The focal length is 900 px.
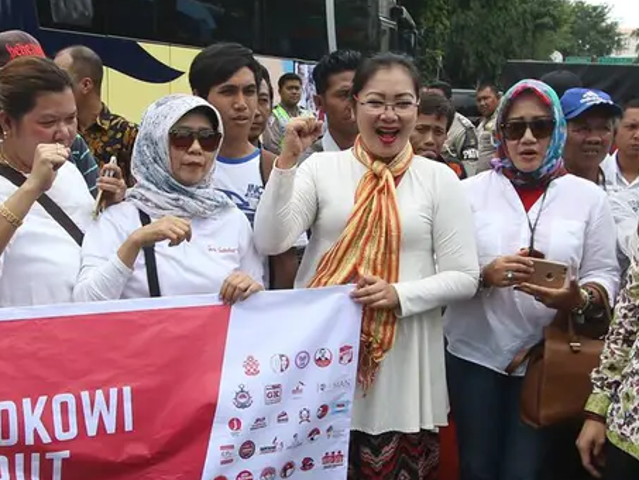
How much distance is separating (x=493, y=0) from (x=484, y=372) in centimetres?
3107

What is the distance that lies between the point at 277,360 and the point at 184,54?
26.1 ft

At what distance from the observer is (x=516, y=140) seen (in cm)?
354

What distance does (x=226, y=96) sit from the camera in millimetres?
3778

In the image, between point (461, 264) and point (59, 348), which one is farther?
point (461, 264)

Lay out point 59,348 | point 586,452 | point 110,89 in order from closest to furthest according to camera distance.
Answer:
1. point 59,348
2. point 586,452
3. point 110,89

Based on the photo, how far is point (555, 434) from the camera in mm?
3546

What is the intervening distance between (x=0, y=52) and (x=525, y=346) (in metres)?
3.23

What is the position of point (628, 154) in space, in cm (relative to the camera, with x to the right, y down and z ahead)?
(173, -47, 530)

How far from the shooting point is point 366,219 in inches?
126

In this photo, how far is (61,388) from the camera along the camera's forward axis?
8.47 ft

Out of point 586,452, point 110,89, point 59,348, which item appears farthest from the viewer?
point 110,89

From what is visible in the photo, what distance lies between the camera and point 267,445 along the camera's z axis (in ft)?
9.79

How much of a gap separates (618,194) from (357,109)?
2.22 metres

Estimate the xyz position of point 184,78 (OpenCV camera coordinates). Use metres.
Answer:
(-1.56, -1.81, 10.26)

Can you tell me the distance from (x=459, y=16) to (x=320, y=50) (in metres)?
19.2

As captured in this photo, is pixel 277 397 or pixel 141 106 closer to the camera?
pixel 277 397

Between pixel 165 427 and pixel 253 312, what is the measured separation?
1.57 feet

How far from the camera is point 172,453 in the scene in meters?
2.77

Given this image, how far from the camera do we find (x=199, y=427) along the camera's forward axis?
2821 mm

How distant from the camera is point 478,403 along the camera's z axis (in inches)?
139

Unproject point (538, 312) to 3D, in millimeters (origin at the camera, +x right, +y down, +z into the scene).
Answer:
(820, 284, 3477)

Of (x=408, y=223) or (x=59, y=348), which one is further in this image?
(x=408, y=223)
